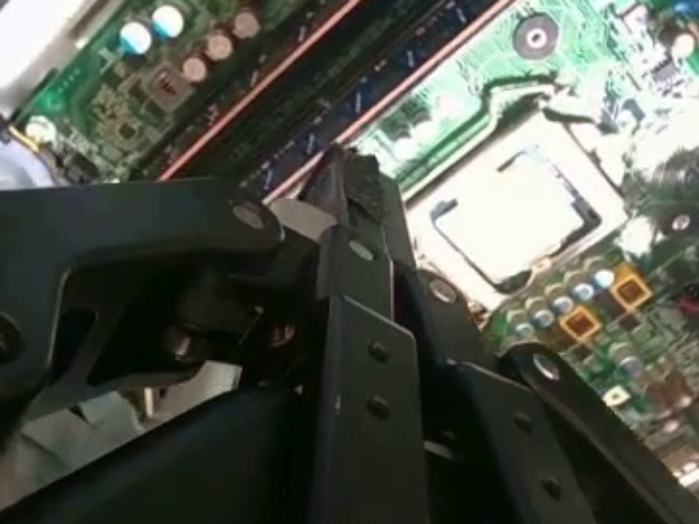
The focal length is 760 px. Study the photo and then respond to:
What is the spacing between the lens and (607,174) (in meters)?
0.220

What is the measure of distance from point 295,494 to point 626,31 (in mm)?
171

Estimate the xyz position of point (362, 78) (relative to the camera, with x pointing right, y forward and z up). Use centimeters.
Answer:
(0.3, 19.2, 4.7)

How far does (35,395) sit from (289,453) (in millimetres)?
26

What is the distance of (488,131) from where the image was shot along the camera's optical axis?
0.211m

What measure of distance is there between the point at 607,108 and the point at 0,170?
182mm

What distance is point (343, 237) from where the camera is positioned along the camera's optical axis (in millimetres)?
117

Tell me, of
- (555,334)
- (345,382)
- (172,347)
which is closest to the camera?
(345,382)

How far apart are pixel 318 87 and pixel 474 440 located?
5.28 inches

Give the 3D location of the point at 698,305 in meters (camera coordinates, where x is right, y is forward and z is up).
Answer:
(0.111, 0.247, -0.014)

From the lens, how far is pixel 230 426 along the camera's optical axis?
3.13 inches

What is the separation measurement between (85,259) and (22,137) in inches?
5.75

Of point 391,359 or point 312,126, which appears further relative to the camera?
point 312,126

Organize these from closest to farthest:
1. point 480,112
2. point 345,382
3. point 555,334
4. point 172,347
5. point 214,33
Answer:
point 345,382, point 172,347, point 214,33, point 480,112, point 555,334

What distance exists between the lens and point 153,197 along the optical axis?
10.1cm

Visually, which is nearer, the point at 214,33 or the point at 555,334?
the point at 214,33

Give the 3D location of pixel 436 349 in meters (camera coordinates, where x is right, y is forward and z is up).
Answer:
(0.012, 0.107, -0.012)

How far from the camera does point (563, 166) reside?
0.709 feet

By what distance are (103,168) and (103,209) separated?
0.135m

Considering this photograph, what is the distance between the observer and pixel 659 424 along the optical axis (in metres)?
0.275

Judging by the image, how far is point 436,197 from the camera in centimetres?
22.2

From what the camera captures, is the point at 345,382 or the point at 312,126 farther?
the point at 312,126

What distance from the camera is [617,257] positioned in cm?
23.5
